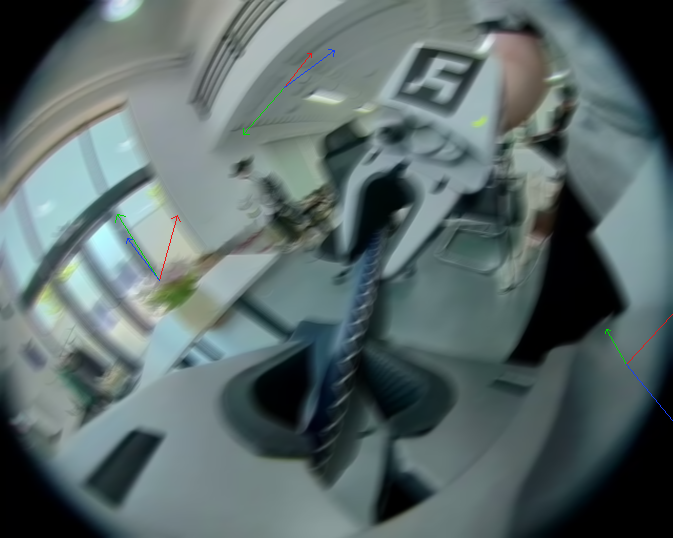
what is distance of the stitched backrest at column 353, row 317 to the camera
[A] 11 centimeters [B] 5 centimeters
A
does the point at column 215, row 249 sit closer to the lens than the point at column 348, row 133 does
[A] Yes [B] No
B
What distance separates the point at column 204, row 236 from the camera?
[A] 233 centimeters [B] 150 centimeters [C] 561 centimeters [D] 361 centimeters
A
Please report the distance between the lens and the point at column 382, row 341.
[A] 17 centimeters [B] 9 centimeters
B
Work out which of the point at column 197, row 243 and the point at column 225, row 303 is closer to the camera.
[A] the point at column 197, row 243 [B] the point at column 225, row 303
B
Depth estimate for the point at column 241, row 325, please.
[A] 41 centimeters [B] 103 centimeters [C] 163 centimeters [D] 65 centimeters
C
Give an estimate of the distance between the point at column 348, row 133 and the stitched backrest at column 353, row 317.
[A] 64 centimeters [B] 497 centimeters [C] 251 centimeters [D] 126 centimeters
D
